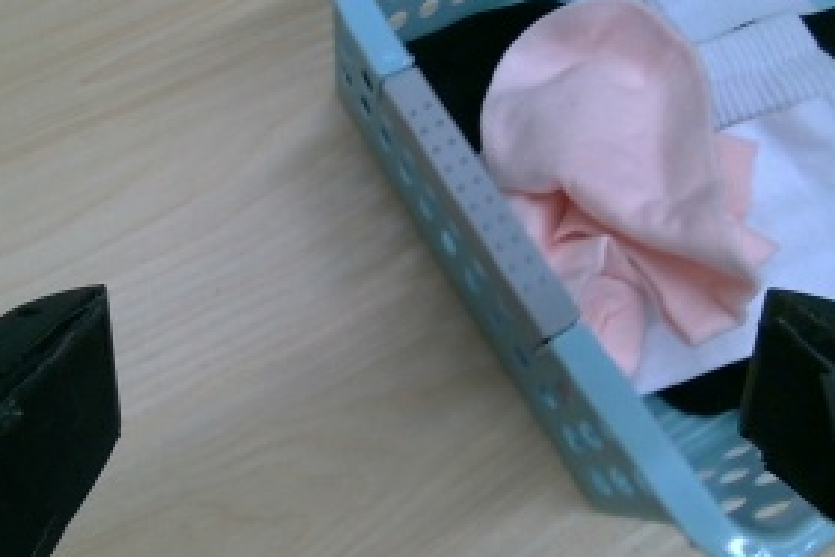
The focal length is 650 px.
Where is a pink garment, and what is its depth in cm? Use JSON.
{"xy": [626, 182], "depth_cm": 20.4}
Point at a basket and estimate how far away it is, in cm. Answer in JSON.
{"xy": [664, 466], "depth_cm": 14.0}
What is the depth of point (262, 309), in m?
0.233
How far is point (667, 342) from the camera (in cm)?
22.0
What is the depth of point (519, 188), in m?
0.224
